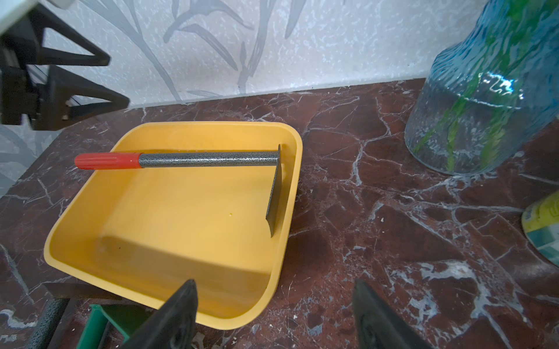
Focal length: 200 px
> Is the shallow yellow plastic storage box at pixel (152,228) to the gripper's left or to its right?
left
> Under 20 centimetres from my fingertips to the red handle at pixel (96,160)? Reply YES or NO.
NO
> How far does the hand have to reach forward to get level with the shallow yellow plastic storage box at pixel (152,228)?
7.9 inches
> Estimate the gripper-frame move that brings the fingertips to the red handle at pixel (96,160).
left by 11.4 inches, down by 1.3 inches and forward by 9.1 inches
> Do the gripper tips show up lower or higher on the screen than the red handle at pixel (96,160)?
lower
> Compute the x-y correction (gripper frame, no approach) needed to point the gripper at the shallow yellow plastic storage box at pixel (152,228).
left by 8.2 inches and down by 5.4 inches
